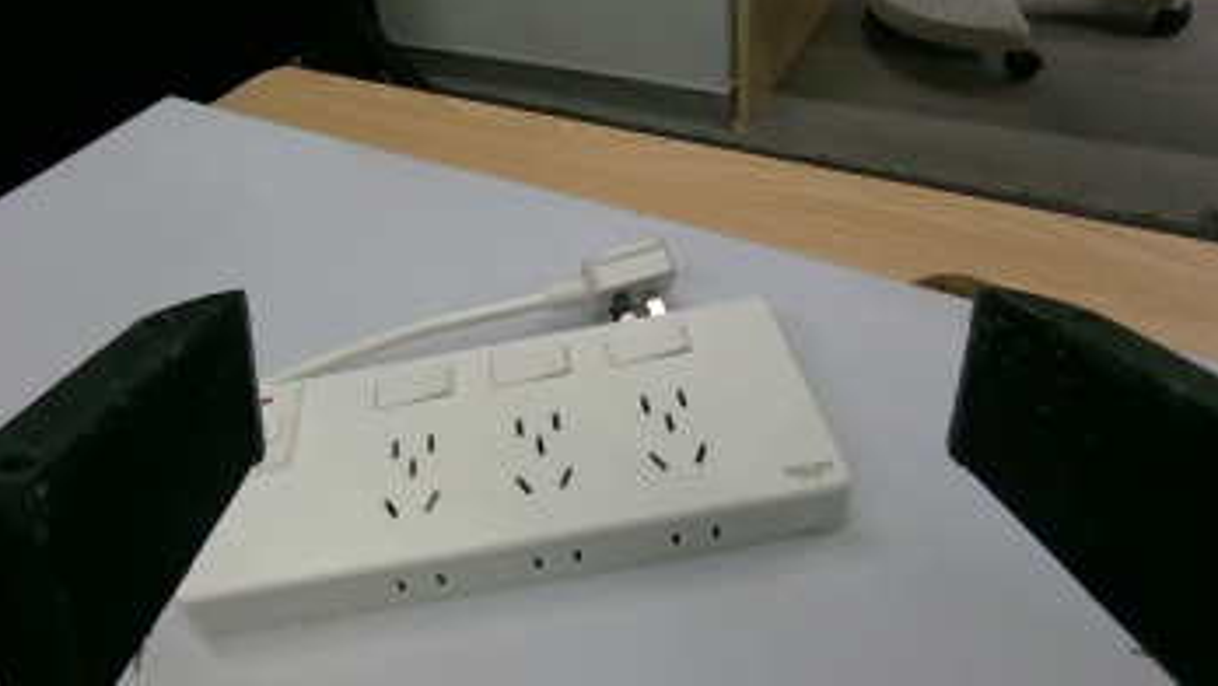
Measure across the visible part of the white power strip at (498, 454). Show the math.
Real size ~ 8.7 cm
Edges: (479, 347), (521, 581)
Size in the image = sqrt((521 - 479)**2 + (581 - 347)**2) = 238 px
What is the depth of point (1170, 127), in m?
1.36
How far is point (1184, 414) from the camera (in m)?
0.07
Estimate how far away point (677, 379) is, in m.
0.27
